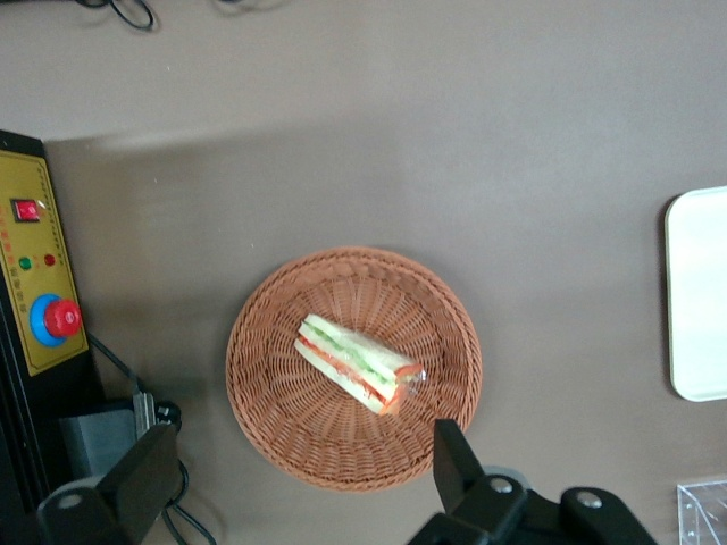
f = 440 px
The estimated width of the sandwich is 59 millimeters.
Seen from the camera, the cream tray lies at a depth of 544 millimeters.
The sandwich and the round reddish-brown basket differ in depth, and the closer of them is the sandwich.
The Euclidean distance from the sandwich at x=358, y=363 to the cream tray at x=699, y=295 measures 436 millimeters.
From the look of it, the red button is 494 millimeters from the camera.
